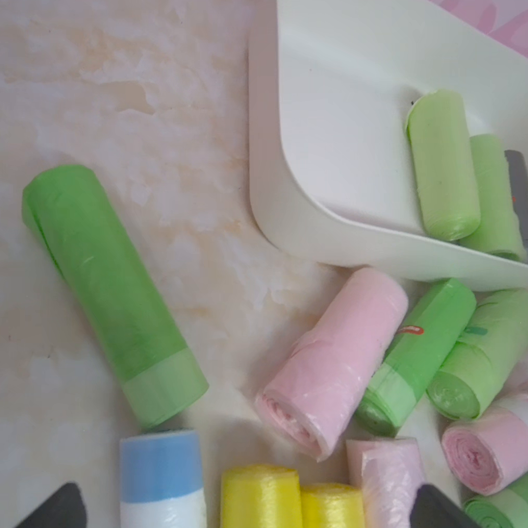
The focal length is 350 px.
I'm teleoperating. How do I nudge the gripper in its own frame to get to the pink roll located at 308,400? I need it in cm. Right by 3.7 cm, down by 5.8 cm, forward by 10.4 cm.
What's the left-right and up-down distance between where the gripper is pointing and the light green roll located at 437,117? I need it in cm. Right by 19.7 cm, up by 8.6 cm.
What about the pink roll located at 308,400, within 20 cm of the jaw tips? Yes.
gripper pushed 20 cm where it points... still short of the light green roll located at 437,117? Yes.
